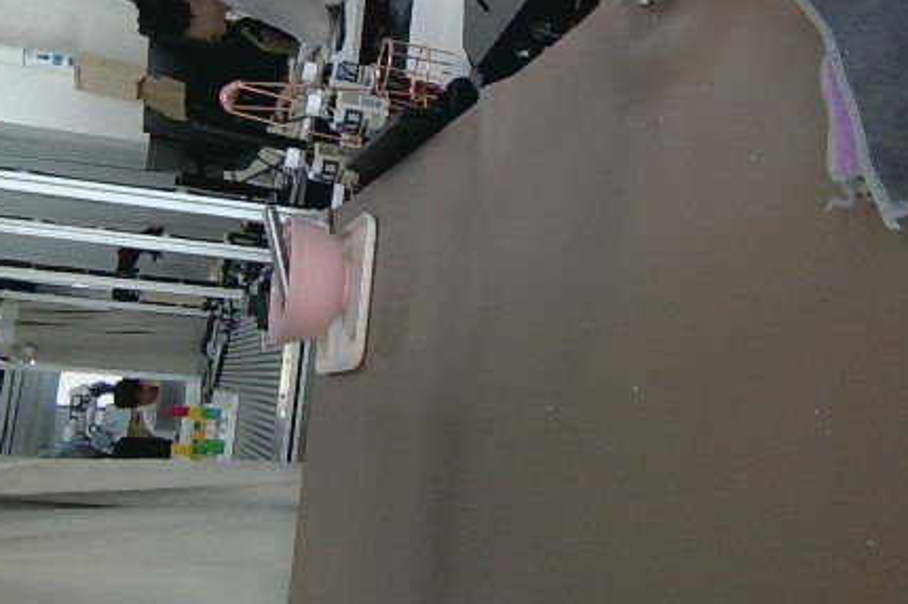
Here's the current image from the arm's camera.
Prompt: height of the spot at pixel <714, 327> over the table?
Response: 0 millimetres

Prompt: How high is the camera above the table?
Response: 290 millimetres

